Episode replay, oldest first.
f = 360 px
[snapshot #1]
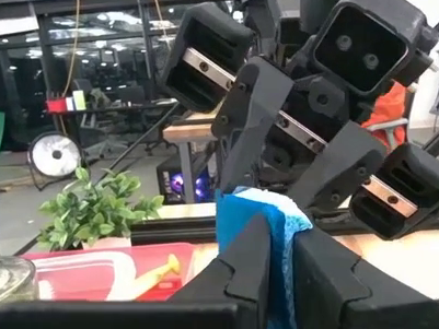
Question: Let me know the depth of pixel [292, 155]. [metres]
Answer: The camera sees pixel [292, 155] at a depth of 0.22 meters.

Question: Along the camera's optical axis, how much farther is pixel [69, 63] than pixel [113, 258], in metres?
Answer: In this image, pixel [69, 63] is behind pixel [113, 258] by roughly 3.83 meters.

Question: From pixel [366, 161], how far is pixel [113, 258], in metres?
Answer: A string stretched from pixel [366, 161] to pixel [113, 258] would measure 0.21 meters.

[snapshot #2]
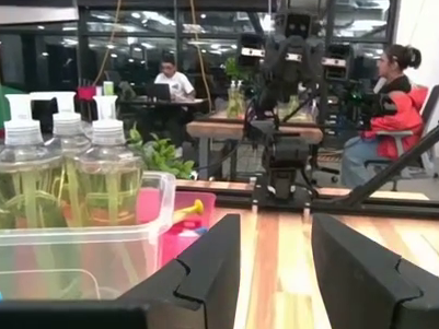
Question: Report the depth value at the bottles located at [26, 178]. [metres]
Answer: Measured from the camera, the bottles located at [26, 178] are 0.30 meters away.

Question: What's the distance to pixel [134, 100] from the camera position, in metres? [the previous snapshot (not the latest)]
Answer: The depth of pixel [134, 100] is 3.90 meters.

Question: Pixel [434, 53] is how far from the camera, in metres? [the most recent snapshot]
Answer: Pixel [434, 53] is at a depth of 3.43 meters.

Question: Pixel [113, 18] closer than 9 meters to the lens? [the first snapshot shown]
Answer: yes

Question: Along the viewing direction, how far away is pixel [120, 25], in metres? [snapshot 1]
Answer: The scene depth at pixel [120, 25] is 3.92 meters.

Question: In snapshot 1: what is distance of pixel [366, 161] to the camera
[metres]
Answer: In camera coordinates, pixel [366, 161] has a depth of 0.19 meters.

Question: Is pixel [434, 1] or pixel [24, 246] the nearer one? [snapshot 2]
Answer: Measured from the camera, the closer of pixel [434, 1] and pixel [24, 246] is pixel [24, 246].

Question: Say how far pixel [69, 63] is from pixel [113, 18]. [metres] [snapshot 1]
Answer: distance from pixel [69, 63] to pixel [113, 18] is roughly 0.73 meters

